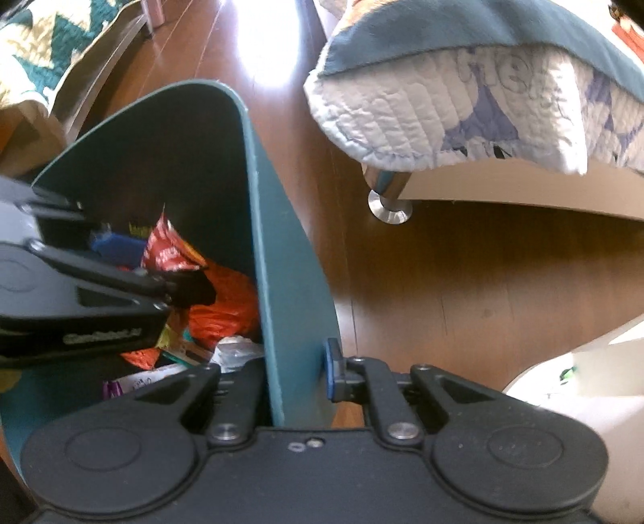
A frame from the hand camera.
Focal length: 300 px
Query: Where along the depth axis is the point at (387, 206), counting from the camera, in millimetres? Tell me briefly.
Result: Measured from the camera, the point at (387, 206) is 470 mm away.
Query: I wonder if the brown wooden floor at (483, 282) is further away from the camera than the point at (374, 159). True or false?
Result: true
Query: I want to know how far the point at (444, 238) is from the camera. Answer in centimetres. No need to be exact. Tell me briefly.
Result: In this image, the depth of the point at (444, 238) is roughly 48 cm.
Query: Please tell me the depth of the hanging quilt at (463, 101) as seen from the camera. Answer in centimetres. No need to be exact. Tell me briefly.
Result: The depth of the hanging quilt at (463, 101) is 15 cm.
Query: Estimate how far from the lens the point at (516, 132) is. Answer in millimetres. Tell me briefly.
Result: Looking through the camera, the point at (516, 132) is about 153 mm away.
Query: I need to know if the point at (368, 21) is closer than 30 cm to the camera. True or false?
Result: true
